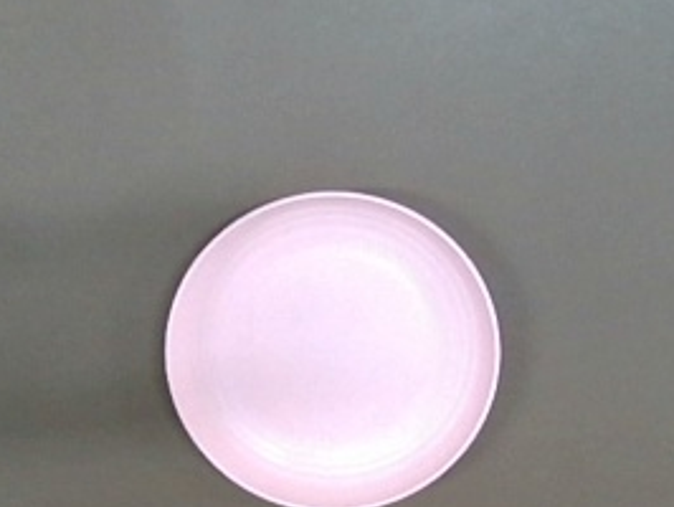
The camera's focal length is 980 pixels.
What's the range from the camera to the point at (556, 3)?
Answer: roughly 566 mm
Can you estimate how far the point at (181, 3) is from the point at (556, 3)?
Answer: roughly 214 mm
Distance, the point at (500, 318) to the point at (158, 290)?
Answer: roughly 209 mm
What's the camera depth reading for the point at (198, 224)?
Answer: roughly 590 mm
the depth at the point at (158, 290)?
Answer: roughly 597 mm
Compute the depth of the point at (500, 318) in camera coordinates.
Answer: roughly 598 mm
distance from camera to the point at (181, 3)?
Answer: roughly 569 mm
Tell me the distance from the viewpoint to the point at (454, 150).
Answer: roughly 581 mm
